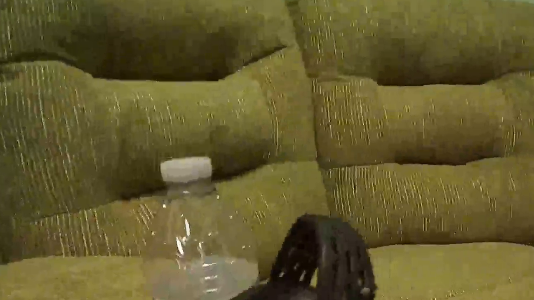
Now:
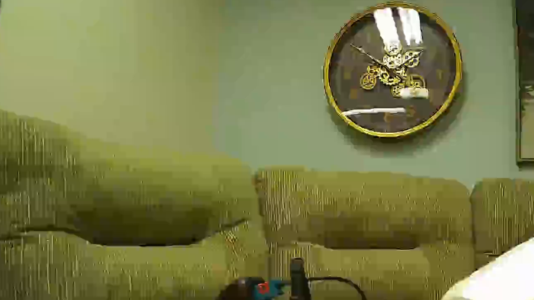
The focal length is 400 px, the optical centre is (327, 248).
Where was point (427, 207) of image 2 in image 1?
[501, 32]
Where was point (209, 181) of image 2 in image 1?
out of view
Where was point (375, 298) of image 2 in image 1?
[441, 142]
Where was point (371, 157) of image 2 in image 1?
out of view
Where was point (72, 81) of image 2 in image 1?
out of view
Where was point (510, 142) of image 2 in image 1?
out of view
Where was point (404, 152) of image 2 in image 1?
out of view
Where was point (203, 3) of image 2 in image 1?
out of view
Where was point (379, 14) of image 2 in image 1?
out of view
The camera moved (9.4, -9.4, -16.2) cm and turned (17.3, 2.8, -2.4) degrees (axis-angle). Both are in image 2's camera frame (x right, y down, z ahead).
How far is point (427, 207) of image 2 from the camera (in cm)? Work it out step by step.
In image 1: (501, 32)
Lens distortion: too large to triangulate
Depth by eye ≈ 128.8 cm
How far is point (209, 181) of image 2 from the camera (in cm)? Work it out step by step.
In image 1: out of view, so can't triangulate
Depth by eye ≈ 105.0 cm
